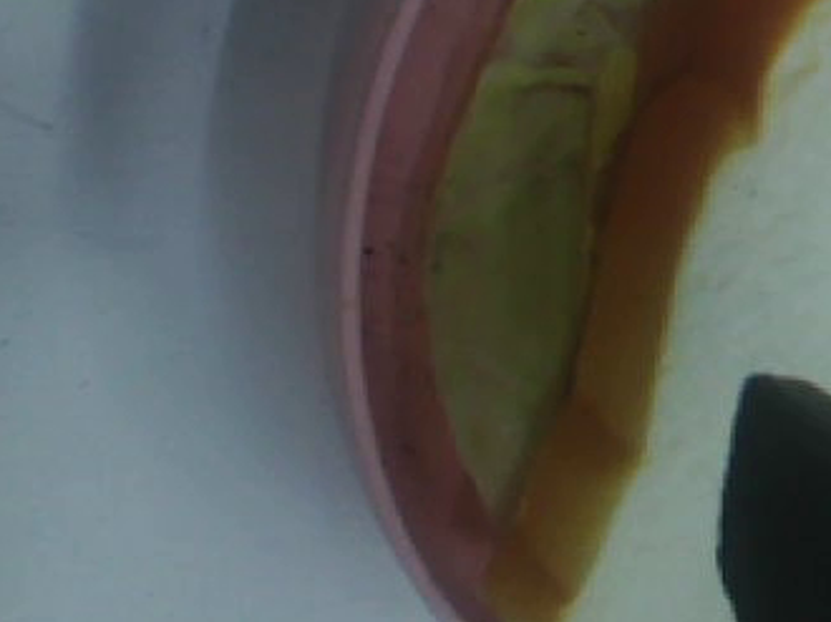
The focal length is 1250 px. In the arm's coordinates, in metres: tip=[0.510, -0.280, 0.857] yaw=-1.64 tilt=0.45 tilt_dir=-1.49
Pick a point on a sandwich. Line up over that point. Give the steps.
Sandwich: pixel (756, 273)
Going straight down, the gripper lands at: (81, 171)
Error right in the picture ~ 0.097 m
Error up in the picture ~ -0.015 m
Picture right, in the arm's axes = (cos(yaw), sin(yaw)) = (cos(-1.64), sin(-1.64)) = (-0.069, -0.998)
Picture up, in the arm's axes = (-sin(yaw), cos(yaw)) = (0.998, -0.069)
Move = error right * picture right + error up * picture up = 0.097 * (-0.069, -0.998) + (-0.015) * (0.998, -0.069) = (-0.022, -0.096) m
Goal = tip + move = (0.510, -0.280) + (-0.022, -0.096) = (0.488, -0.376) m
Length of the move = sqrt((-0.022)**2 + (-0.096)**2) = 0.098 m
Lined up before the move (within 0.02 m)? 0.098 >= 0.02, so no
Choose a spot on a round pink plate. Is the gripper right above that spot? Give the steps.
Round pink plate: pixel (391, 167)
Going straight down, the gripper lands at: (81, 171)
Error right in the picture ~ 0.054 m
Error up in the picture ~ -0.005 m
Picture right, in the arm's axes = (cos(yaw), sin(yaw)) = (cos(-1.64), sin(-1.64)) = (-0.069, -0.998)
Picture up, in the arm's axes = (-sin(yaw), cos(yaw)) = (0.998, -0.069)
Move = error right * picture right + error up * picture up = 0.054 * (-0.069, -0.998) + (-0.005) * (0.998, -0.069) = (-0.009, -0.054) m
Goal = tip + move = (0.510, -0.280) + (-0.009, -0.054) = (0.501, -0.334) m
Length of the move = sqrt((-0.009)**2 + (-0.054)**2) = 0.055 m
Lined up (within 0.02 m)? 0.055 >= 0.02, so no
